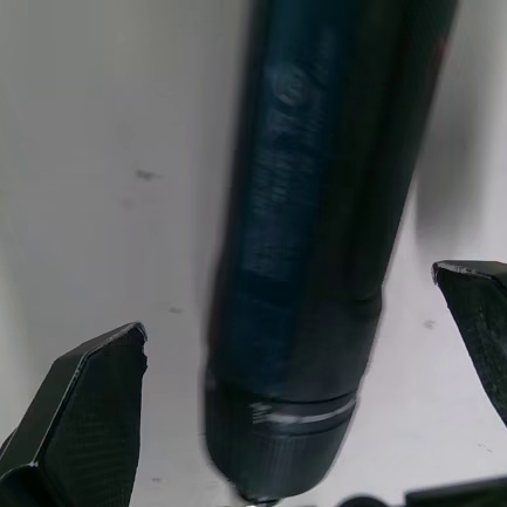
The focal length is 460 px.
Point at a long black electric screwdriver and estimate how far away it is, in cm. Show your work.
Position in the image: (295, 409)
Edges: (228, 220), (388, 259)
Apparent span = √((388 − 228)² + (259 − 220)²) = 165 px
Physical span ≈ 3.2 cm
Distance from the camera = focal length × physical span / apparent span = 460 × 3.2 / 165 = 8.9 cm
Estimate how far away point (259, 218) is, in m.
0.085
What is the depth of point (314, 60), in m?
0.076
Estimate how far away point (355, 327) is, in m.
0.093
